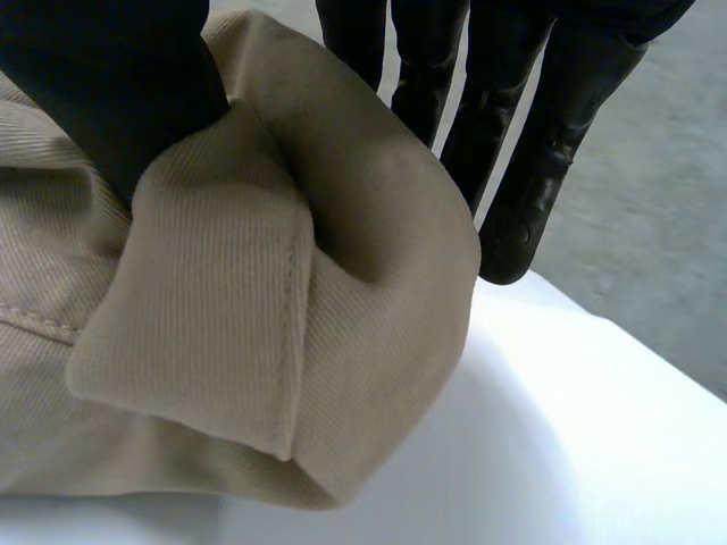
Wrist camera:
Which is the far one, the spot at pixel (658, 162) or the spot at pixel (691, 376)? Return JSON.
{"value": "spot at pixel (691, 376)"}
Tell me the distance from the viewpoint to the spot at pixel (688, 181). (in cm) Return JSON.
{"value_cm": 46.9}
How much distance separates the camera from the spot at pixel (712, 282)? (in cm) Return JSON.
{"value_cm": 50.1}
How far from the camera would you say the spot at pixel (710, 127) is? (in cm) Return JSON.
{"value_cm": 45.3}
